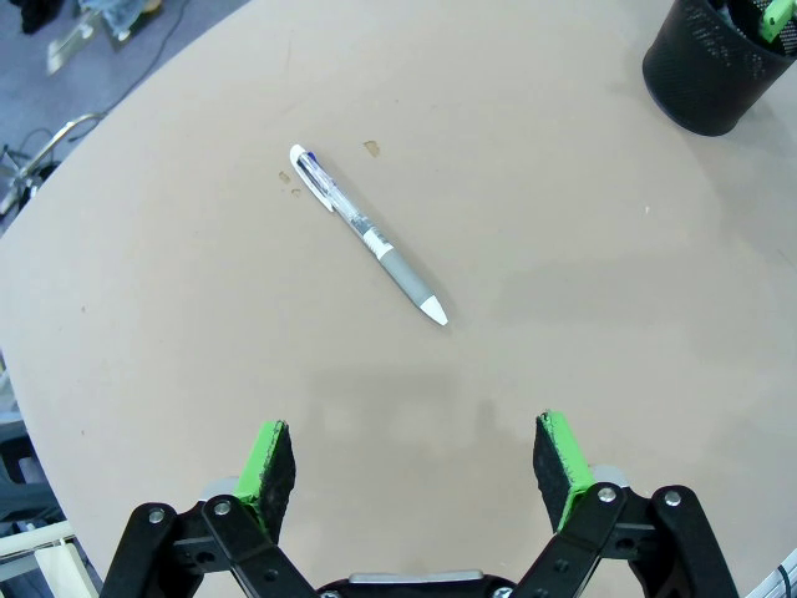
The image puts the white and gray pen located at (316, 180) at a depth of 10.1 inches.
